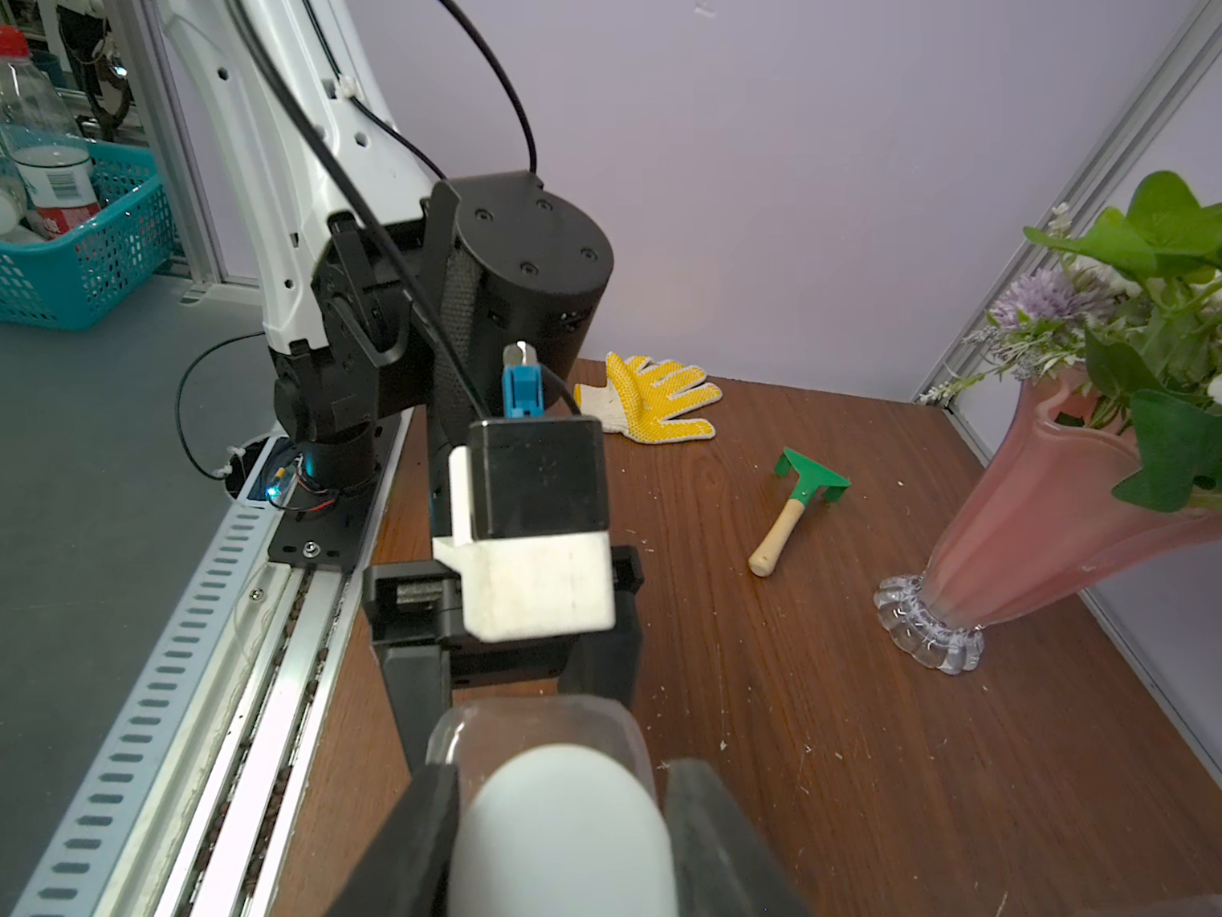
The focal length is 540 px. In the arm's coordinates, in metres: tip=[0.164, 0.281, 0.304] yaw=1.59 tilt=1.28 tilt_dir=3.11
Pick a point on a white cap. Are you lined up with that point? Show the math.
White cap: pixel (566, 866)
Spot straight below the gripper: (543, 794)
Gap right in the picture ≈ 0.001 m
Gap up in the picture ≈ -0.014 m
Picture right, in the arm's axes = (cos(yaw), sin(yaw)) = (cos(1.59), sin(1.59)) = (-0.019, 1.000)
Picture up, in the arm's axes = (-sin(yaw), cos(yaw)) = (-1.000, -0.019)
Move = gap right × picture right + gap up × picture up = 0.001 × (-0.019, 1.000) + (-0.014) × (-1.000, -0.019) = (0.014, 0.001) m
New position = tip + move = (0.164, 0.281) + (0.014, 0.001) = (0.178, 0.282) m
Length of the move = √(0.014² + 0.001²) = 0.014 m
Lined up (within 0.02 m)? 0.014 < 0.02, so yes
